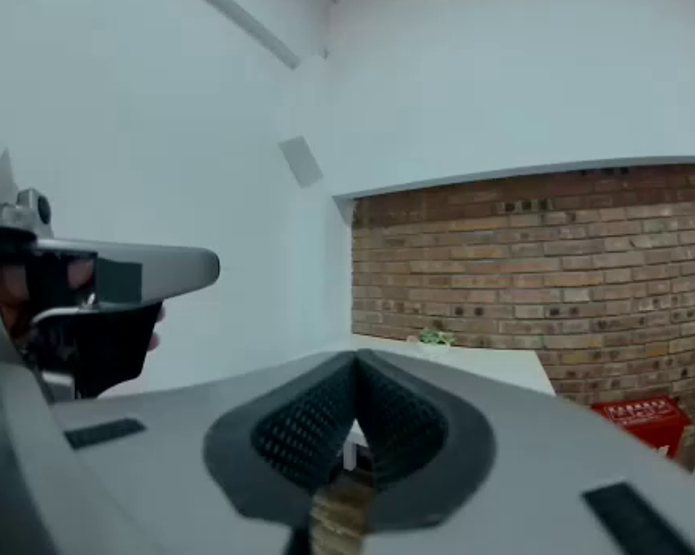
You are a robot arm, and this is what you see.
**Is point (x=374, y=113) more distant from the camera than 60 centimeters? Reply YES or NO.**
YES.

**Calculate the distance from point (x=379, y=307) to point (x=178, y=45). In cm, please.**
I'd say 136.6 centimeters.

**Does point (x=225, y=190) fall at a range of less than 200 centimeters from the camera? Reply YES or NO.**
YES.

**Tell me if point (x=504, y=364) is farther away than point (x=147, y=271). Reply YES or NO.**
YES.

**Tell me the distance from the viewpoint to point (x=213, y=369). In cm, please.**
It's roughly 76.7 centimeters from the lens.

